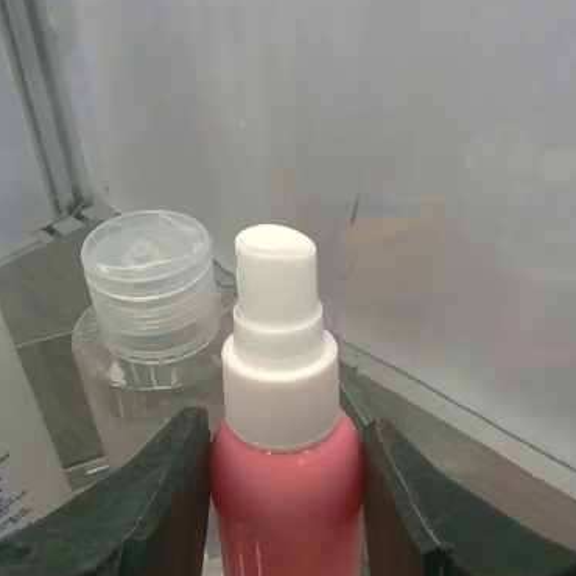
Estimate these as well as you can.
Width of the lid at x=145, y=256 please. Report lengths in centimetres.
2.5 cm

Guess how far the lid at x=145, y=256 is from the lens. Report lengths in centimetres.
13.6 cm

